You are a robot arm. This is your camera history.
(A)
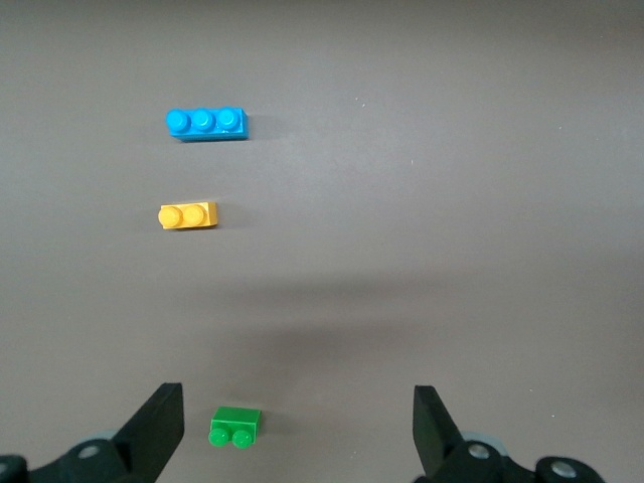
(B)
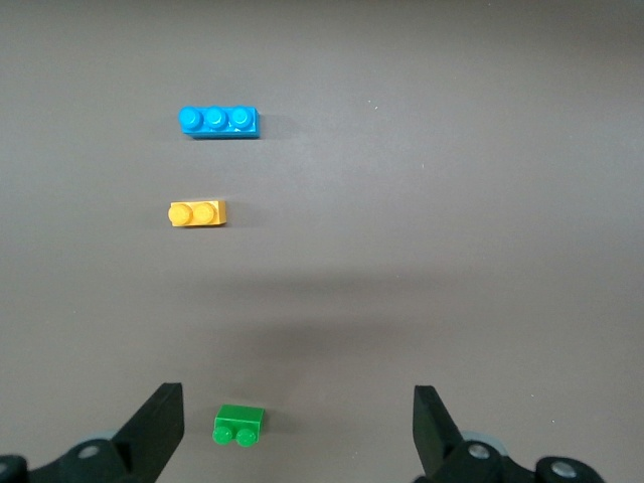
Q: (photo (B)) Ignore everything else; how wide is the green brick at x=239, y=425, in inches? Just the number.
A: 2.5
